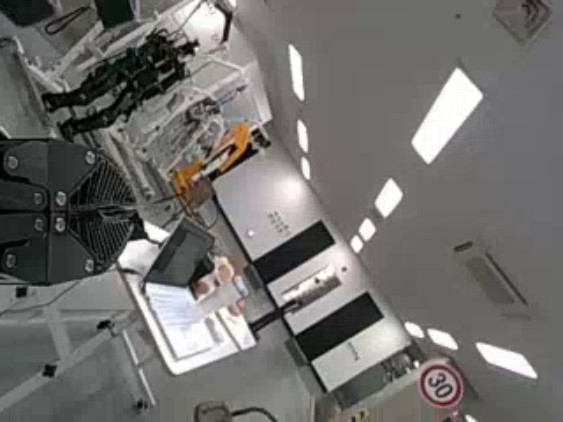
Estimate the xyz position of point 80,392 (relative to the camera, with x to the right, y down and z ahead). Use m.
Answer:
(-0.892, 0.808, 1.625)

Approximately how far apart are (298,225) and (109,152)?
507.5 centimetres

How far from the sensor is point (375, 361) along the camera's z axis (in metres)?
8.964

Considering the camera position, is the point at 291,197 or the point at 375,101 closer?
the point at 375,101

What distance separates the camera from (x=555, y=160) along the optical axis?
7.802 ft

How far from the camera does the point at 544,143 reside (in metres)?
2.372

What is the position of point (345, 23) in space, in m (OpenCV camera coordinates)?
(0.609, -1.799, 3.687)

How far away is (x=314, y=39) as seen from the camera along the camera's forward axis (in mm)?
4553

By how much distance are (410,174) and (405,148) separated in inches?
14.88

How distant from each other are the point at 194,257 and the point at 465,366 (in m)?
7.027

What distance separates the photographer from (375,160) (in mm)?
5027

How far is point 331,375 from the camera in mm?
8927

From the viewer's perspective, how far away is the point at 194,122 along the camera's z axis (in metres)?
4.353

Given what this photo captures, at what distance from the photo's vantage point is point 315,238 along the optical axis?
28.006 feet

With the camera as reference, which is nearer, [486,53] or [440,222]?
[486,53]

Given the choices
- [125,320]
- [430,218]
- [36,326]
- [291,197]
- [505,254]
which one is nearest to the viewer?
[125,320]

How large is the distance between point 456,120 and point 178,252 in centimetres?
243.7
